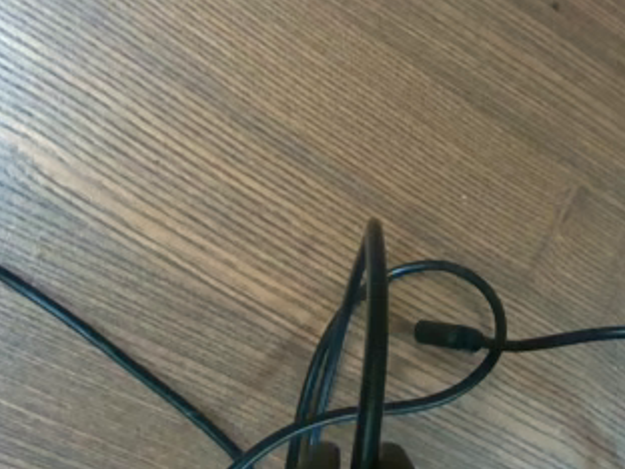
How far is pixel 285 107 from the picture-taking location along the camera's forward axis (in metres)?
0.21

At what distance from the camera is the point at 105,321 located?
19.5 centimetres

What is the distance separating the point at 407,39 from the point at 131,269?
0.12 m

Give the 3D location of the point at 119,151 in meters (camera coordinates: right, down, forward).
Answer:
(-0.057, -0.025, 0.199)

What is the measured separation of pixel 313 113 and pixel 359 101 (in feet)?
0.05

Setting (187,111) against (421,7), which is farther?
(421,7)

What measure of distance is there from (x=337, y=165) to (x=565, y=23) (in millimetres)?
106

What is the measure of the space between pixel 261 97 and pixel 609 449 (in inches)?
7.03

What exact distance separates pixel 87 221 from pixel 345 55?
98mm

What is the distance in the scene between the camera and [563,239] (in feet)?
0.76

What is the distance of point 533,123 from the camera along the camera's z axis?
23.2 centimetres

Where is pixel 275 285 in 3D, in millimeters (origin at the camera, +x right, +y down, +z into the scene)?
(-11, 16, 208)

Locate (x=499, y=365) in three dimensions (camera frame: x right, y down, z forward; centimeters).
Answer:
(6.6, 4.6, 22.4)

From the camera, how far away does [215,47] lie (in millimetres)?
207

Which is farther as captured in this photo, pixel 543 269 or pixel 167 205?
pixel 543 269

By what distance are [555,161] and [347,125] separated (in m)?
0.08

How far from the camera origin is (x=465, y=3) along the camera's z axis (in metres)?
0.23

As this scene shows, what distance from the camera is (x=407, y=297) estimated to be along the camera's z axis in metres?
0.22

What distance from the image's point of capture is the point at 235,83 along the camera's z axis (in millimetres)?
208

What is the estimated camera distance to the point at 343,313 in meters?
0.21

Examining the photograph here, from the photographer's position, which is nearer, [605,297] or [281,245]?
[281,245]
